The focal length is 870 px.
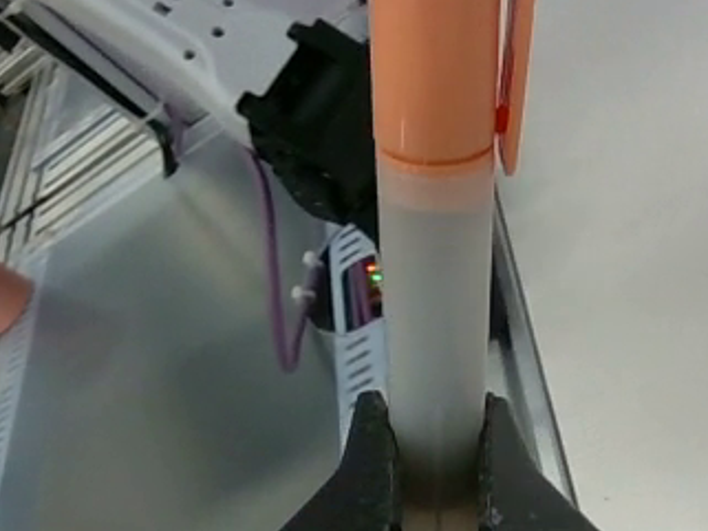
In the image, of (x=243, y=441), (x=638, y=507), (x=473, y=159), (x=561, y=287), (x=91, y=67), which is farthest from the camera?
(x=91, y=67)

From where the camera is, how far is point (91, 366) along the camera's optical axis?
73.1cm

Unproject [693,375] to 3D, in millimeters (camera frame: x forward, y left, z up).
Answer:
(384, -158, -51)

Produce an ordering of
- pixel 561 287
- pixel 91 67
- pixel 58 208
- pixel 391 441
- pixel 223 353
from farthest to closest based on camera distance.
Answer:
pixel 58 208
pixel 91 67
pixel 223 353
pixel 561 287
pixel 391 441

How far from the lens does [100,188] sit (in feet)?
2.965

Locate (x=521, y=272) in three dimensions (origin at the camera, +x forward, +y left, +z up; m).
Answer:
(0.486, -0.096, -0.004)

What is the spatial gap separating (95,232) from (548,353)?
21.46 inches

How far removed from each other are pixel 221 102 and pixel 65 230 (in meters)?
0.517

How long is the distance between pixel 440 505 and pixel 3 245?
0.951 m

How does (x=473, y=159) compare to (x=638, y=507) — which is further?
(x=638, y=507)

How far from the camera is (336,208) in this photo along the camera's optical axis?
1.552 ft

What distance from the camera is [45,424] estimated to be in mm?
727

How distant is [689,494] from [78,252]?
2.153 ft

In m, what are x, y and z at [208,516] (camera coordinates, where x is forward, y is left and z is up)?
(0.545, 0.090, -0.157)

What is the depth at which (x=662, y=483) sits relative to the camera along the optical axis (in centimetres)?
36.6

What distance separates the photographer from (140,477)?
611mm

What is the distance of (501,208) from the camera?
1.723ft

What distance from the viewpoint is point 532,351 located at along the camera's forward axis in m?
0.452

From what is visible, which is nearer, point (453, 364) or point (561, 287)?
point (453, 364)

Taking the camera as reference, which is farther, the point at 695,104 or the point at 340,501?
the point at 695,104

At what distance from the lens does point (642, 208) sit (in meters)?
0.454

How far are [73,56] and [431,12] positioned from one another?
760 mm

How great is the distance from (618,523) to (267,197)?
407 millimetres
